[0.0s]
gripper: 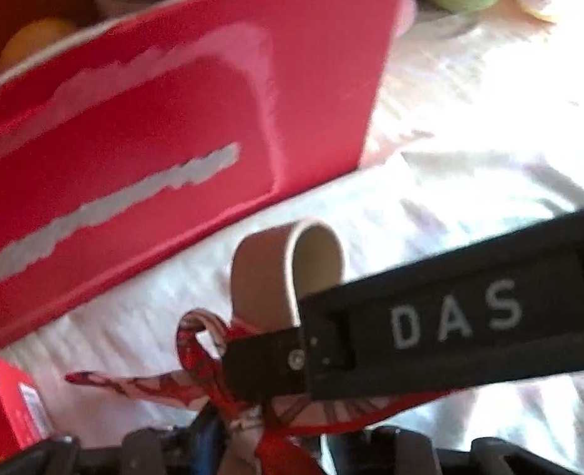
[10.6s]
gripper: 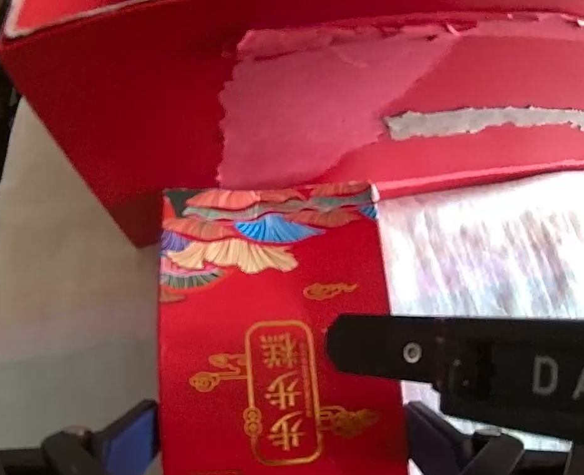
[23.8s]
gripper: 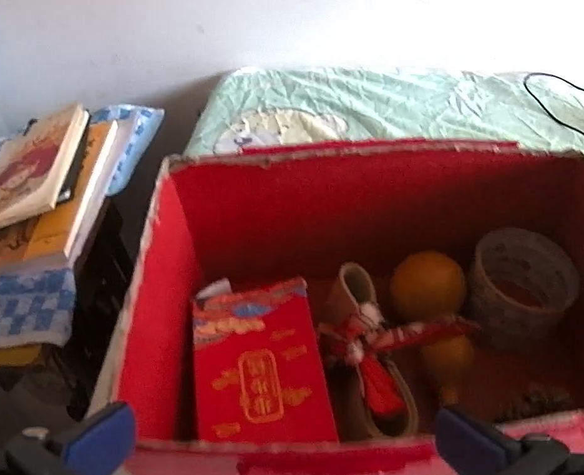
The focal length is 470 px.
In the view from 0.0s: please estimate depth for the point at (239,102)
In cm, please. 18 centimeters
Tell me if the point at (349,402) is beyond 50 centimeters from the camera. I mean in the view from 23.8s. No
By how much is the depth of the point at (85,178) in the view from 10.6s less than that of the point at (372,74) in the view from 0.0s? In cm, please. 8 centimeters
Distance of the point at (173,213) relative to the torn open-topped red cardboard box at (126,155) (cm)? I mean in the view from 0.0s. 5 centimeters
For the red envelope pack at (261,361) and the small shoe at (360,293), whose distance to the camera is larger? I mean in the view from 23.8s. The small shoe
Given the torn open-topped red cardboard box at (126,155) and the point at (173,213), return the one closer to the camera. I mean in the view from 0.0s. The torn open-topped red cardboard box at (126,155)
